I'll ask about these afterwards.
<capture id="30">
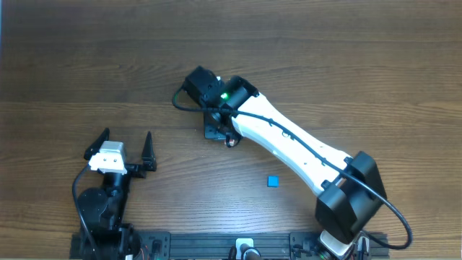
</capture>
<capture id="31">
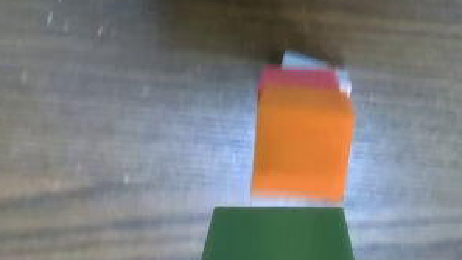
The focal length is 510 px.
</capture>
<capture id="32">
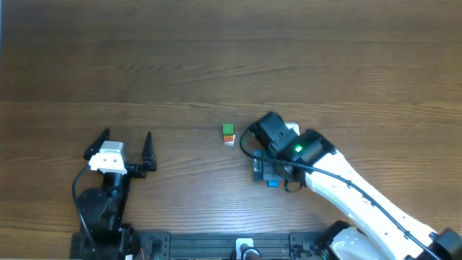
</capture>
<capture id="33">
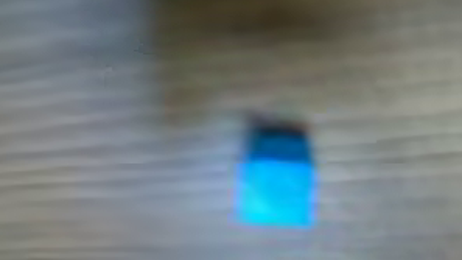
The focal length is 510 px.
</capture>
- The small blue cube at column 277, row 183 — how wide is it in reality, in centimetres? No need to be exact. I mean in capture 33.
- roughly 3 centimetres
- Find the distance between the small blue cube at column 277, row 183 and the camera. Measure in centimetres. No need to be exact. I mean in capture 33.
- Looks like 18 centimetres.
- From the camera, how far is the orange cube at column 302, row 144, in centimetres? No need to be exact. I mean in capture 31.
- Somewhere near 14 centimetres.
